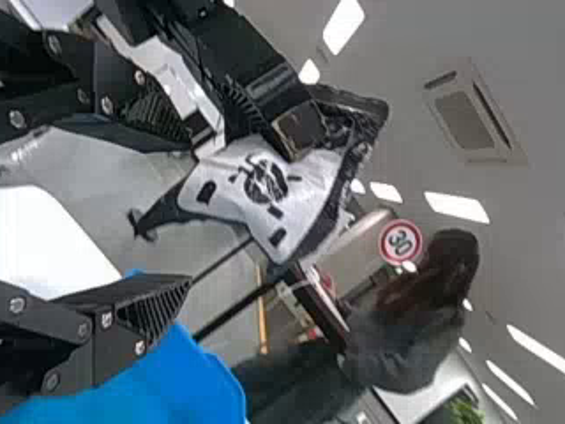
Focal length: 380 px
What distance is the point at (359, 315) from the camera at (feet)? Just the number.
=> 4.7
Tell me how far into the scene the point at (429, 334) sits, measured from the camera. (Unit: feet) Just the number.
=> 4.3
Who's closer to the camera, the point at (426, 124) or the point at (371, 311)?
=> point at (371, 311)
How far into the scene is the point at (359, 244), counting from the camera (feet)? Just the number.
=> 23.3
Is the point at (528, 241) farther from the camera than the point at (562, 348)? Yes or no?
=> no
Please give distance of the point at (429, 334) from the point at (359, 244). (Unit: feet) Just the number.
=> 19.3
Measure the point at (426, 124) to the point at (371, 311), straight line. (Unit: feet) Just the number.
=> 10.0
Now find how far the point at (359, 315) is from the point at (562, 348). (Unit: feet) Just the number.
=> 14.0
